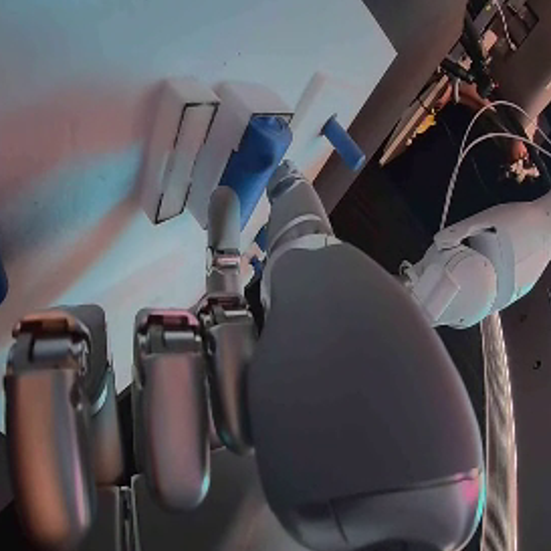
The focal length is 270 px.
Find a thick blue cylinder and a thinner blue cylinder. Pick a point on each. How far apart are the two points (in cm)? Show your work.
Thick blue cylinder: pixel (265, 142), depth ≈ 11.6 cm
Thinner blue cylinder: pixel (336, 132), depth ≈ 21.4 cm
Gap in the image plane ≈ 7.8 cm
Depth gap = 21.4 - 11.6 = 9.8 cm
Total distance = sqrt(gap in the image plane^2 + depth gap^2) = sqrt(7.8^2 + 9.8^2) = 12.5 cm
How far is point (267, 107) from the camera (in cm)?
11.6
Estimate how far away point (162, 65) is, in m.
0.08
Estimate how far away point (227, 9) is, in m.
0.08
